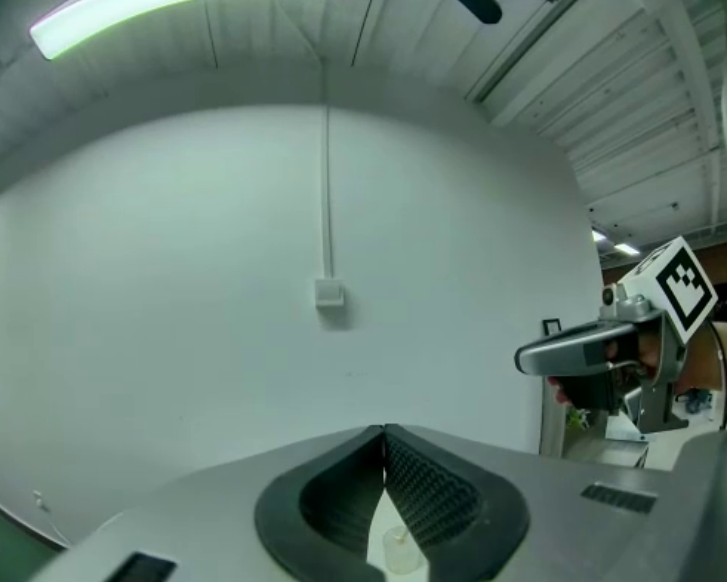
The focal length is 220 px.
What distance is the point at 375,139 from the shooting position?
2.869 feet

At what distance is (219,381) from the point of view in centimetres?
59.4

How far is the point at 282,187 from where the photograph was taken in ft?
2.453

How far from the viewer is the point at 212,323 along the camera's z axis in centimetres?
62.2

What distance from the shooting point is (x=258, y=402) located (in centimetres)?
60.6

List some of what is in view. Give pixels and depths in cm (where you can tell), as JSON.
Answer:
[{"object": "jar", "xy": [394, 545]}, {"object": "white wall", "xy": [205, 299], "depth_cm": 62.9}]

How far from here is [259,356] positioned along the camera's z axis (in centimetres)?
63.4

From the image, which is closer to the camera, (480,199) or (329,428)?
(329,428)

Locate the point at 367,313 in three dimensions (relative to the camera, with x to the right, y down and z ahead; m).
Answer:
(0.014, 0.073, 0.731)

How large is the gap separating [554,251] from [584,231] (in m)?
0.574

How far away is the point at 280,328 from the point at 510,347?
0.927 m

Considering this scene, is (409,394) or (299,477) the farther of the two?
(409,394)

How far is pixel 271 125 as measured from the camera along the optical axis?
2.585ft

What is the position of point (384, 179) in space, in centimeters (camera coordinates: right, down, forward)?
(7.5, -43.7, 84.3)

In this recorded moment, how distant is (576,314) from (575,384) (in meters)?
1.367

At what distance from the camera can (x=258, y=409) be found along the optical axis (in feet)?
1.971

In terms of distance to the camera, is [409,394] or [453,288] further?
[453,288]

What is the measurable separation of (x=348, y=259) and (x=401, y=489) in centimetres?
70.4
